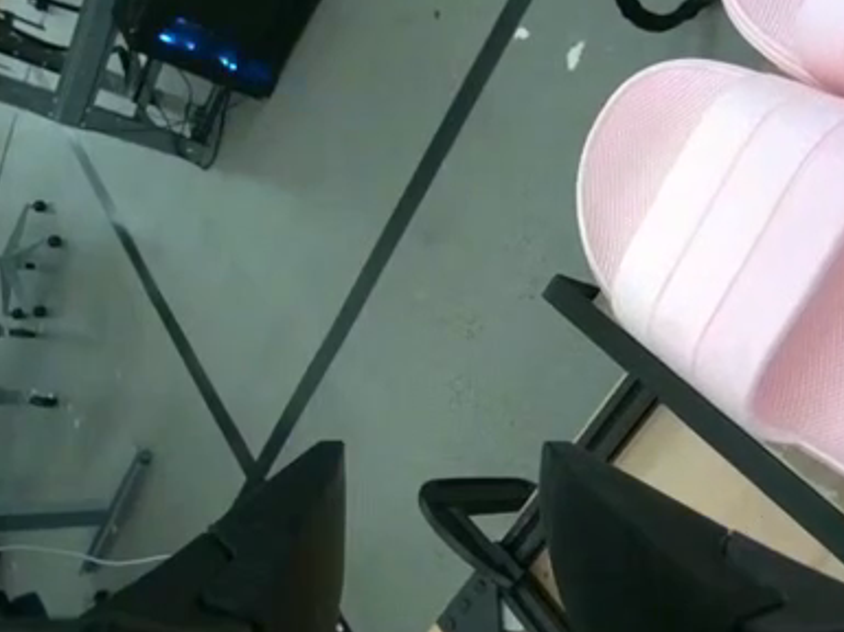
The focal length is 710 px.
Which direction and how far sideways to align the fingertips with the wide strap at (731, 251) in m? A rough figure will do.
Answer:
0.09 m to the right
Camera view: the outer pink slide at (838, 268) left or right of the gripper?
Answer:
right
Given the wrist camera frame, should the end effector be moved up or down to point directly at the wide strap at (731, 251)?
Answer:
up
